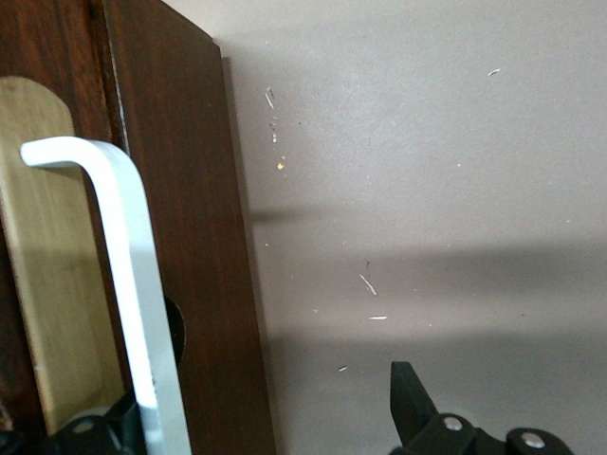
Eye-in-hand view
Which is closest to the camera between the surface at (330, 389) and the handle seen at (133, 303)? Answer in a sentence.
Weighing the surface at (330, 389) against the handle seen at (133, 303) for camera distance, the nearer is the handle seen at (133, 303).
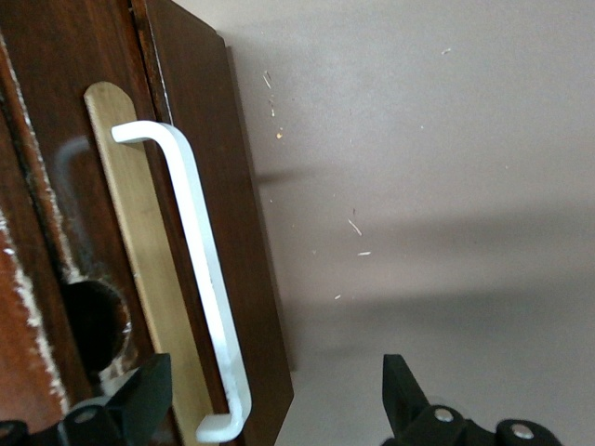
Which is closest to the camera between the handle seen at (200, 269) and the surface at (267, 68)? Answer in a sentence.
Weighing the handle seen at (200, 269) against the surface at (267, 68) for camera distance, the nearer is the handle seen at (200, 269).
